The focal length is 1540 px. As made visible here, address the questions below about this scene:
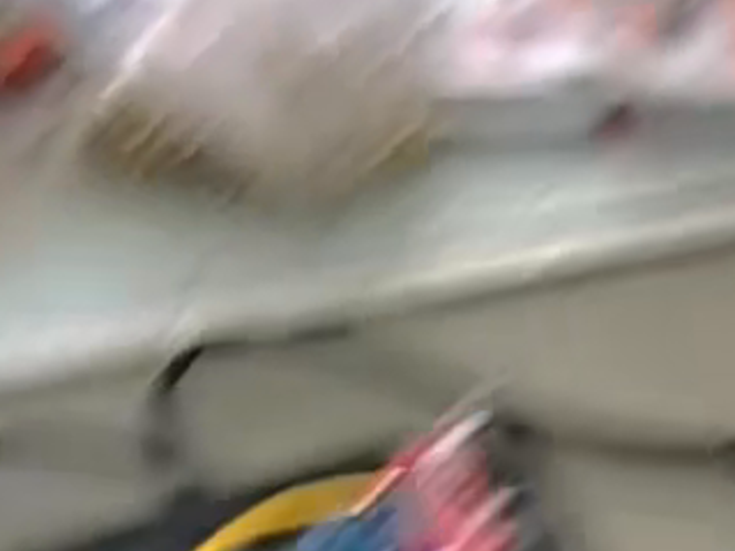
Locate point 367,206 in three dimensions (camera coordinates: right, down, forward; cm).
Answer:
(0.0, -3.2, 71.3)

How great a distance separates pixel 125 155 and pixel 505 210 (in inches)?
7.02

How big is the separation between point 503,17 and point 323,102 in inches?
4.62

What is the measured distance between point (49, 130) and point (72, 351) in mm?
117

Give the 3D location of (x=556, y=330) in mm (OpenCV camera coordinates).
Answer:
(80, 24, 670)

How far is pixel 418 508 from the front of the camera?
45.7cm

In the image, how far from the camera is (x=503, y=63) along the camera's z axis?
2.488 ft

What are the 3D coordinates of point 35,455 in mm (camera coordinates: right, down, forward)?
(-139, 75, 638)

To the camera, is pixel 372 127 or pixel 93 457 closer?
pixel 93 457

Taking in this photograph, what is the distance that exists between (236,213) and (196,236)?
21mm

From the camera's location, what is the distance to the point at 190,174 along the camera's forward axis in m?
0.713

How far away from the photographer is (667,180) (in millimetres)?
716

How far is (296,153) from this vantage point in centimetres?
71.0

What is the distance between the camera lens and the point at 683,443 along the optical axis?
0.637 m

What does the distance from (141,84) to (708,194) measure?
265 millimetres

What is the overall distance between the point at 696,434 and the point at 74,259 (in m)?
0.284

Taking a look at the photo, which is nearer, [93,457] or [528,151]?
[93,457]

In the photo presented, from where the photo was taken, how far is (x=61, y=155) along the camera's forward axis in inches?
28.53

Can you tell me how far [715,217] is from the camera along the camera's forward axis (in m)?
0.702

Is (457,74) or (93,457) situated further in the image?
(457,74)

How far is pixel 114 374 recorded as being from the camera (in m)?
0.667
